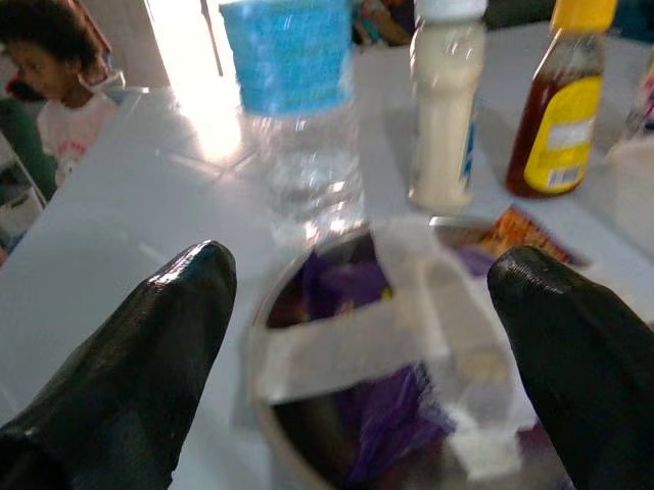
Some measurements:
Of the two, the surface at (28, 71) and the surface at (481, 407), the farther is the surface at (28, 71).
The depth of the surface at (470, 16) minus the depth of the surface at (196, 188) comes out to -14.6 cm.
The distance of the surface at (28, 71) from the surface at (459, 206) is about 102.7 cm.
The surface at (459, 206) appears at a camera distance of 27.8 cm.
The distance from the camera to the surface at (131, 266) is 28.2 cm.
